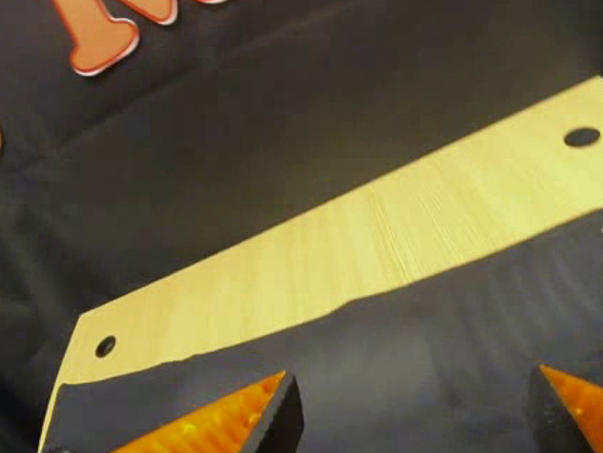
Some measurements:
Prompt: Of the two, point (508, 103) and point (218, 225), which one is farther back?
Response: point (218, 225)

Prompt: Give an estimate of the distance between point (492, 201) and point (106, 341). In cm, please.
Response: 69.1 centimetres

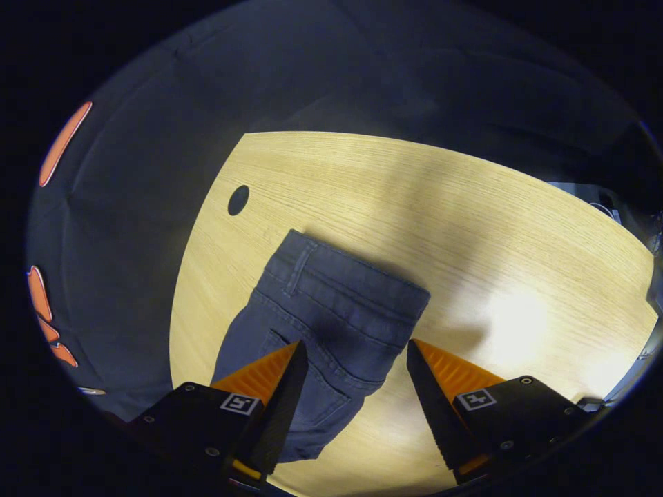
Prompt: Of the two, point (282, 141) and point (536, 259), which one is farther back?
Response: point (282, 141)

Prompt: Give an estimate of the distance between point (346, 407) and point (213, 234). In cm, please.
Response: 35.2 centimetres

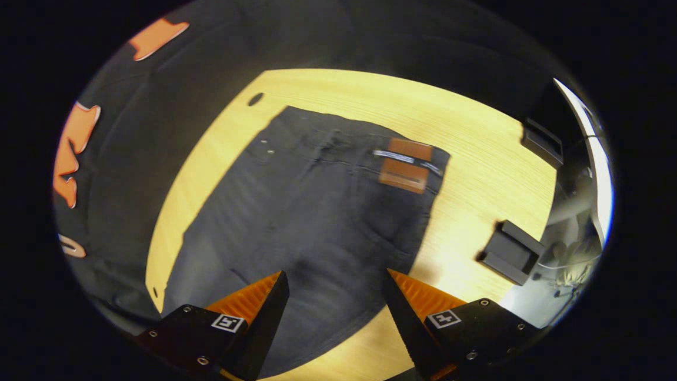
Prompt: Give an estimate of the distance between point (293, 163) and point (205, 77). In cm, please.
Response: 39.2 centimetres

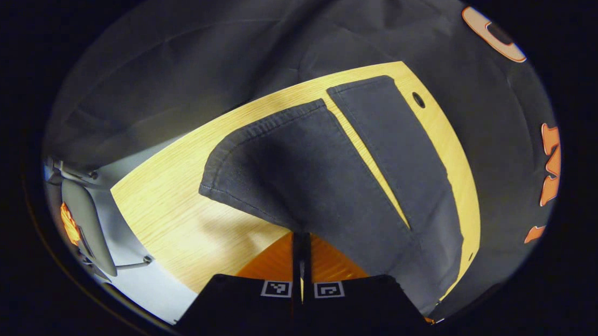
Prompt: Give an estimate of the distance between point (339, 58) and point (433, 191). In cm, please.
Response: 65.5 centimetres

